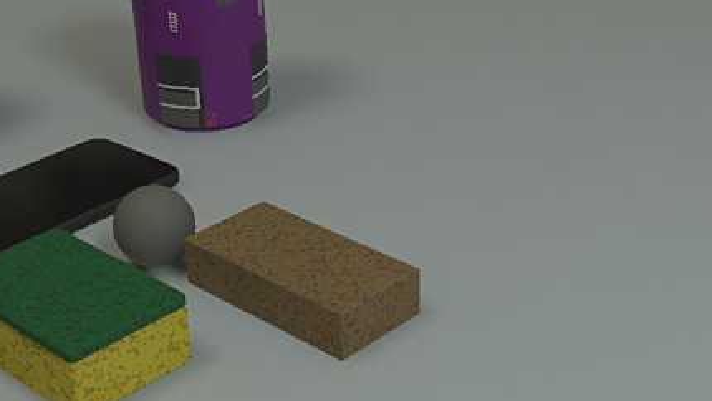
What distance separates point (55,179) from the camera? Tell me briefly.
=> About 70.7 cm from the camera.
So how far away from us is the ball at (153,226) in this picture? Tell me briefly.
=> 61.2 cm or so.
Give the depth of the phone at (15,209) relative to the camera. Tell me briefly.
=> Approximately 67.6 cm.
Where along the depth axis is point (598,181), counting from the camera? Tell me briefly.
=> Depth: 70.8 cm.
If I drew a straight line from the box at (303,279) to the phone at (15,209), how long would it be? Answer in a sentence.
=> That's roughly 18.8 cm.
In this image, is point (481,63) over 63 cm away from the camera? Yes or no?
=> yes
